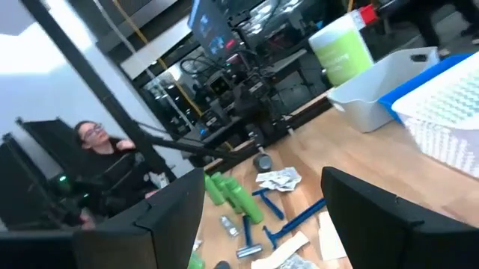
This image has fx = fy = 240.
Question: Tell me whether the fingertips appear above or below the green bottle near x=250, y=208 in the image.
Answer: Above.

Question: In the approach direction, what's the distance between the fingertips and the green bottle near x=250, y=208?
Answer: Approx. 26.8 cm.

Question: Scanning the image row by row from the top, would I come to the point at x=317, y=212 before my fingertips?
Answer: No.

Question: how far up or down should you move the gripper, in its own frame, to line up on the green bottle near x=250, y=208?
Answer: 22.4 cm down.

